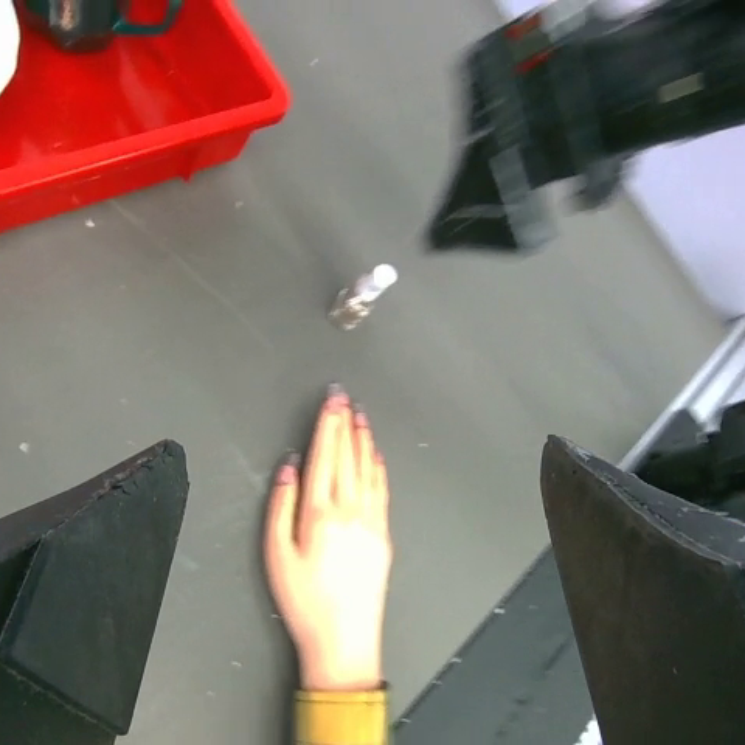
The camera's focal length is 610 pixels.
Which way should a virtual pan shift the view, right or left, so that the dark green mug drifts toward the edge?
right
From the camera's perspective, should a hand pushing the dark green mug sideways toward the gripper start on its right or left side?
left
Which of the dark green mug or the small bottle at (354, 303) sits with a smaller gap to the image's lower border?
the small bottle
